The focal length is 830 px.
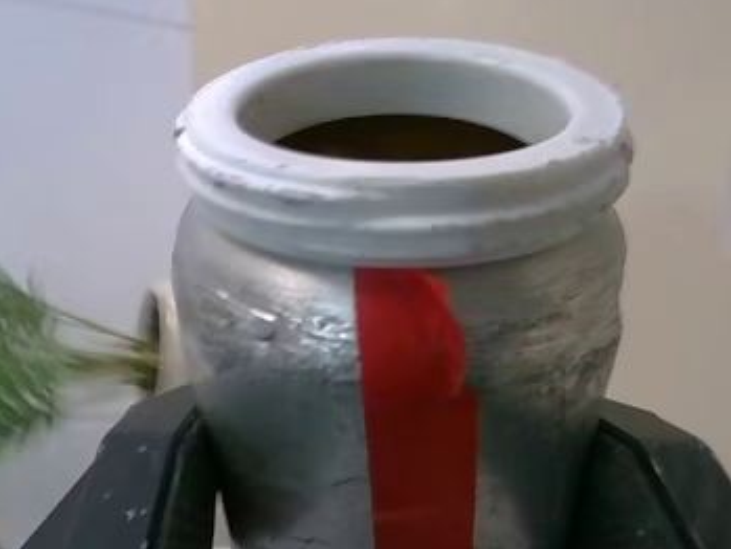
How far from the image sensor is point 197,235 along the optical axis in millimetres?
75

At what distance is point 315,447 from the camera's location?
2.77 inches

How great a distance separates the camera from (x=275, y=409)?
7.1 centimetres

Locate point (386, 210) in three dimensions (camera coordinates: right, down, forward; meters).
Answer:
(0.002, -0.005, 0.063)

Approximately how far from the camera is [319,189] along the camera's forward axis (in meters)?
0.06

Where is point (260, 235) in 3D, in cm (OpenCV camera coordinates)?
(-0.9, -0.3, 6.7)

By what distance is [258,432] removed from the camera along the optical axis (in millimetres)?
74

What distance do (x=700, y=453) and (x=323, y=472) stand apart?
3.4cm

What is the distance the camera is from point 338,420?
0.07 m

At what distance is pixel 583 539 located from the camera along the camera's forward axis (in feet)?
0.28

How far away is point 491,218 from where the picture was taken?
0.06 metres

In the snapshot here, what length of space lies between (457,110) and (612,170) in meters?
0.02

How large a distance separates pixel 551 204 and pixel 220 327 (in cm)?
3.0

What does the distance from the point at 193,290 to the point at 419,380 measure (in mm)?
23

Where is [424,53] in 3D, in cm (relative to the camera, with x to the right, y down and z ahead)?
(0.6, -2.2, 8.5)

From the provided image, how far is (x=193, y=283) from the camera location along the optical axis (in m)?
0.07

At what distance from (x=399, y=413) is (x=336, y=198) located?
18 mm
